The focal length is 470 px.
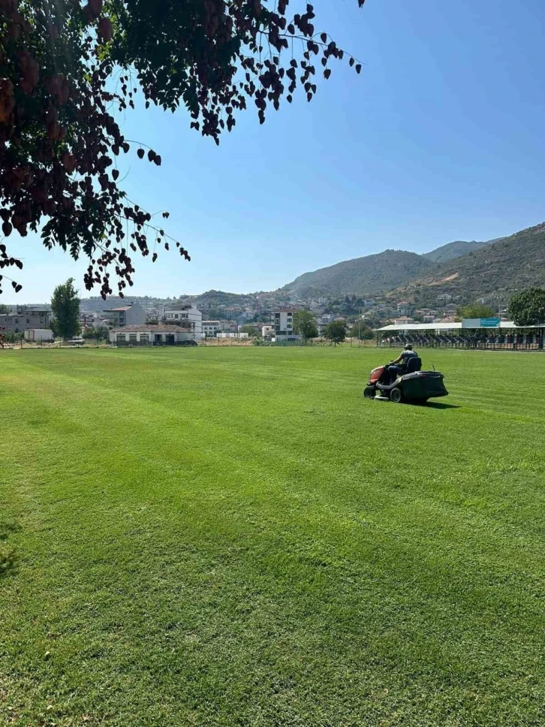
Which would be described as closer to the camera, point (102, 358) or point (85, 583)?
point (85, 583)

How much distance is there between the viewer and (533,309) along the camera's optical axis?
76.8 m

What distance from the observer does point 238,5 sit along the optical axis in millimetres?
2855

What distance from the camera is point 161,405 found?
38.8ft

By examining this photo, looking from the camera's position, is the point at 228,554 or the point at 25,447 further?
the point at 25,447

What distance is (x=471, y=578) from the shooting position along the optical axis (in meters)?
3.62

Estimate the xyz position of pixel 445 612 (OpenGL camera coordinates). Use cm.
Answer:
(118, -170, -318)

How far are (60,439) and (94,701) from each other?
6.52 meters

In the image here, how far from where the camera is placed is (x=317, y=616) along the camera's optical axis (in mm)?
3141

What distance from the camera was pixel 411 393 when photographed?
11805mm

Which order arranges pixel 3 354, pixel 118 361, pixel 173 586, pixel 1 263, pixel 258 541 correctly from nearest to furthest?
pixel 1 263 → pixel 173 586 → pixel 258 541 → pixel 118 361 → pixel 3 354

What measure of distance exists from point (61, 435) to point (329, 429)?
16.4 feet

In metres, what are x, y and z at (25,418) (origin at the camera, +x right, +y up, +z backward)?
(-5.37, -1.20, -10.16)

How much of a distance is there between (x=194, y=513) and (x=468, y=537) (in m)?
2.71

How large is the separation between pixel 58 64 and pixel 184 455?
548cm

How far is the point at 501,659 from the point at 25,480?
223 inches

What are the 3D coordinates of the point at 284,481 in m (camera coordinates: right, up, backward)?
(0.15, -1.51, -5.97)

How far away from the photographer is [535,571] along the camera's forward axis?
147 inches

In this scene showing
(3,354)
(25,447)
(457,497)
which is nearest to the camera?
(457,497)

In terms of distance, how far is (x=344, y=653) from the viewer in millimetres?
2775

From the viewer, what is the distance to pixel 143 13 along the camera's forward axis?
2.83m

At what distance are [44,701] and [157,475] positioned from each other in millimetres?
3838

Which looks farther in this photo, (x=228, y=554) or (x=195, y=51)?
(x=228, y=554)
